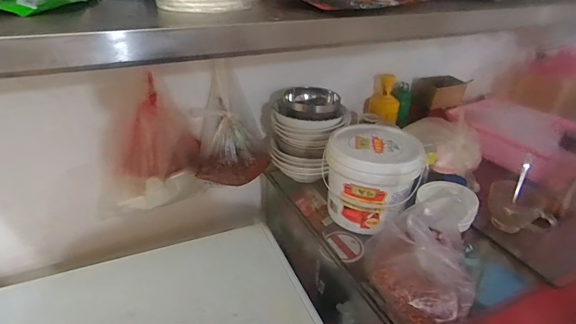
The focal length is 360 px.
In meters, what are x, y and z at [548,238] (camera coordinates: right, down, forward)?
(0.572, 0.168, 0.771)

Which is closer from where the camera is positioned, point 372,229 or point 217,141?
point 372,229

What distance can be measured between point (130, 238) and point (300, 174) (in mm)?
460

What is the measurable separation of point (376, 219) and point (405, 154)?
0.143m

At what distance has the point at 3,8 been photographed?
406 mm

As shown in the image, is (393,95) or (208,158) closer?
(208,158)

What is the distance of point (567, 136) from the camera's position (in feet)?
2.270

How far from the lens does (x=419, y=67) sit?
3.404 feet

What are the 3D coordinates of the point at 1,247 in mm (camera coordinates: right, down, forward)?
(-648, 194, 805)

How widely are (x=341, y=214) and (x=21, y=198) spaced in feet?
2.301

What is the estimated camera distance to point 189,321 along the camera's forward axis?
690 mm

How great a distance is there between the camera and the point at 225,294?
0.751m

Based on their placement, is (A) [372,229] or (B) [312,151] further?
(B) [312,151]

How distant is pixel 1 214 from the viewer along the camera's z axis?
30.55 inches

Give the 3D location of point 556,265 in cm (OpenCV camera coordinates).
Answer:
(61.4, 23.7, 80.1)

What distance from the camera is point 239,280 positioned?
30.96 inches

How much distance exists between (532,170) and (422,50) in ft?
1.357

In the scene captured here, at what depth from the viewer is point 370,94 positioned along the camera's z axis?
996mm

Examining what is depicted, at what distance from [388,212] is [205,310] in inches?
16.55

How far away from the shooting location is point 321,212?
2.954 ft

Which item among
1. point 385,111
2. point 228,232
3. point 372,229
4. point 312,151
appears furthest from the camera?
point 385,111

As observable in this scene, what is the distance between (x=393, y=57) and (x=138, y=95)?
0.663 metres

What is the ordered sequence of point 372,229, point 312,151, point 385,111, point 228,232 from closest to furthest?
point 372,229, point 312,151, point 228,232, point 385,111
